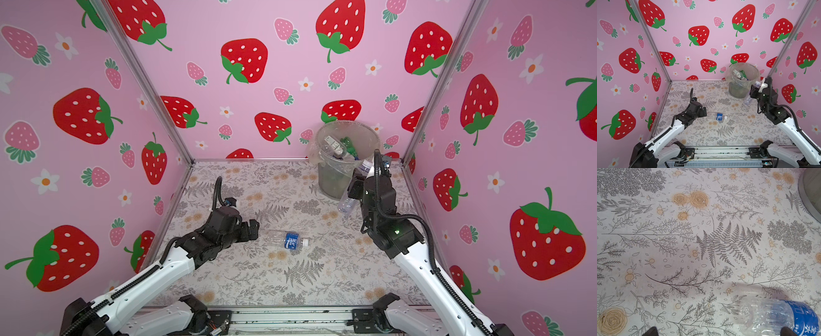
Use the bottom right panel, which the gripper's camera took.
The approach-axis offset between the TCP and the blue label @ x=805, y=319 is 3 in.
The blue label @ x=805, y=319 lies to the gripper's right.
